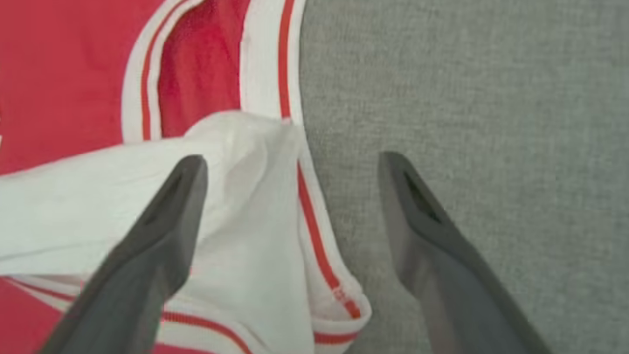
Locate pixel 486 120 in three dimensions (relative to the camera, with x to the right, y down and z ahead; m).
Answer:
(0.058, -0.019, 0.150)

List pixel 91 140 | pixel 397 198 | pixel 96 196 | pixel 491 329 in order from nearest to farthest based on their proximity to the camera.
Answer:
pixel 491 329
pixel 397 198
pixel 96 196
pixel 91 140

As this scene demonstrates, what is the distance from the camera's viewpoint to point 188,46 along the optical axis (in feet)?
0.535

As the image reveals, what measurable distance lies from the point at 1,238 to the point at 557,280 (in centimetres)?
18.3

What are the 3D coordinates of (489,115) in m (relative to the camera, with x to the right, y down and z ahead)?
(0.059, -0.021, 0.150)

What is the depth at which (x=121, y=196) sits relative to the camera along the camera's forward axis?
0.462ft

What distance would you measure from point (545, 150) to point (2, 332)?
0.212m

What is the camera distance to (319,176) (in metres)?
0.153

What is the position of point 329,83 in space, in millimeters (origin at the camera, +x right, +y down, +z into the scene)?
(6, -34, 157)

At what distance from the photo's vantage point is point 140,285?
0.231 feet

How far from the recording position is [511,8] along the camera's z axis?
154 millimetres

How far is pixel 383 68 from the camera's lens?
15.6cm

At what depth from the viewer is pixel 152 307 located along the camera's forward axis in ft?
0.239

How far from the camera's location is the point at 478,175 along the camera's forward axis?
148mm

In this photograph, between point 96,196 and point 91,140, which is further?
point 91,140

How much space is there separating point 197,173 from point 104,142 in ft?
0.287

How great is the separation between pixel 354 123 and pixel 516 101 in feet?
0.179

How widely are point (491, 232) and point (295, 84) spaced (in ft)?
0.269

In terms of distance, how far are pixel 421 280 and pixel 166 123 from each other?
0.113m

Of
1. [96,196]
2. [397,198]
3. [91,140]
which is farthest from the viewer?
[91,140]

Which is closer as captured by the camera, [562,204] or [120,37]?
[562,204]

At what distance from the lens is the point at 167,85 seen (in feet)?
0.528

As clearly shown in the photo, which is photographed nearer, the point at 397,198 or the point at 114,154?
the point at 397,198
